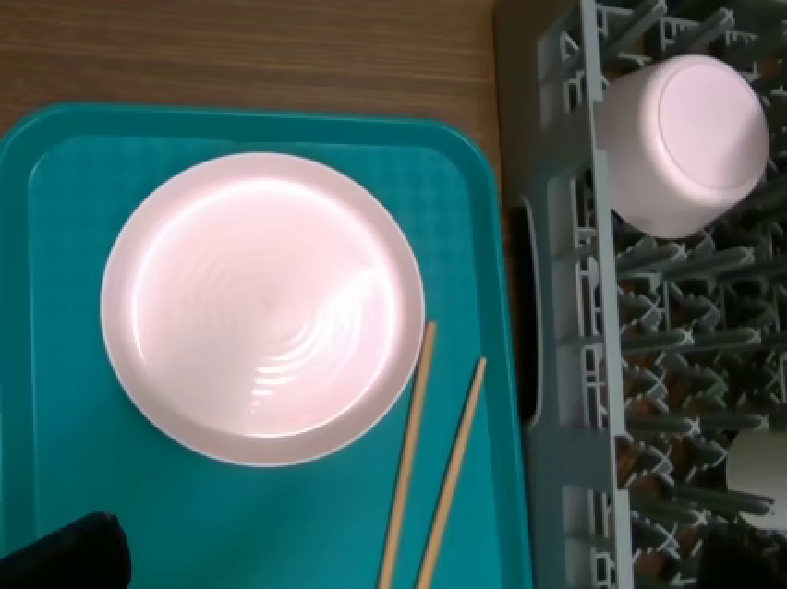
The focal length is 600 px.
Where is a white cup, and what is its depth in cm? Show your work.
Location: (678, 122)
Edge pixels: (664, 62), (703, 225)
Apparent span = sqrt((703 - 664)^2 + (225 - 62)^2) = 168 px
Actual span: about 10.4 cm
Distance from the camera = focal length * actual span / apparent span = 600 * 10.4 / 168 = 37.1 cm
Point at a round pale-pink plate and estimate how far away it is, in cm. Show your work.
Location: (263, 307)
Edge pixels: (102, 310), (423, 310)
Apparent span = 423 - 102 = 321 px
Actual span: about 18.7 cm
Distance from the camera = focal length * actual span / apparent span = 600 * 18.7 / 321 = 35.0 cm
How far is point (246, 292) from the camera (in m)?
0.367
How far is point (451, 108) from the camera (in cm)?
42.6
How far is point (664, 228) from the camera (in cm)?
39.7
